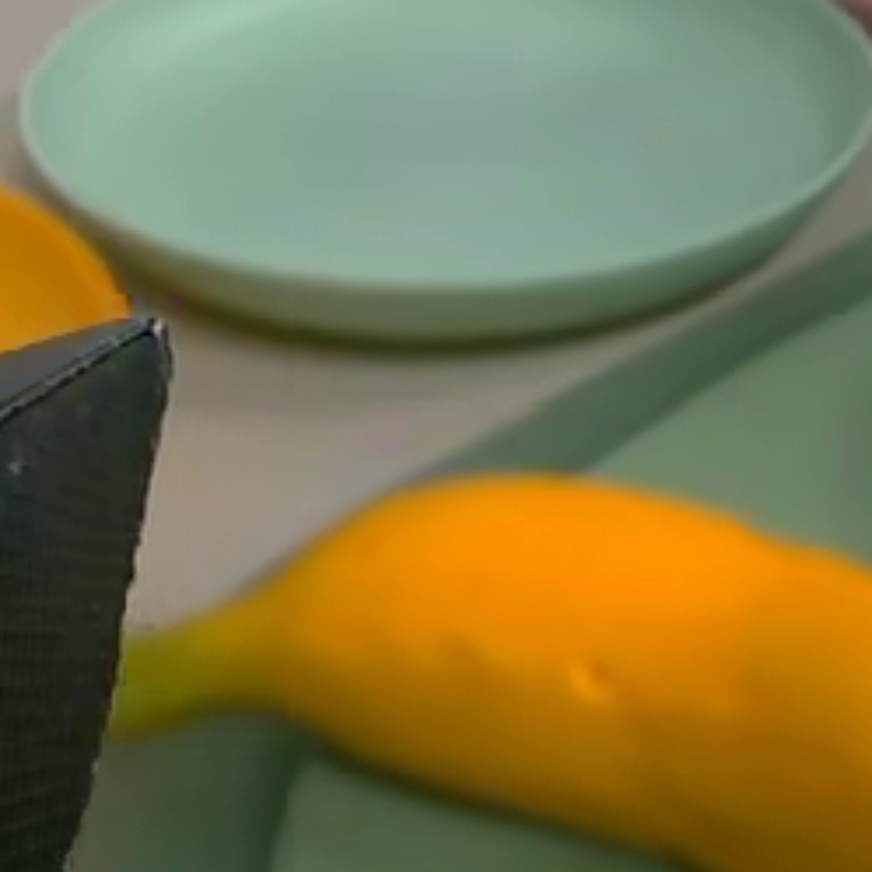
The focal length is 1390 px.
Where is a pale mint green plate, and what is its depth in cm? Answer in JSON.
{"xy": [677, 78], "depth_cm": 33.9}
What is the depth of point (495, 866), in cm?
15.7
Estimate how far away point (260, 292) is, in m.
0.248
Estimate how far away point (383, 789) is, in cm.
16.5
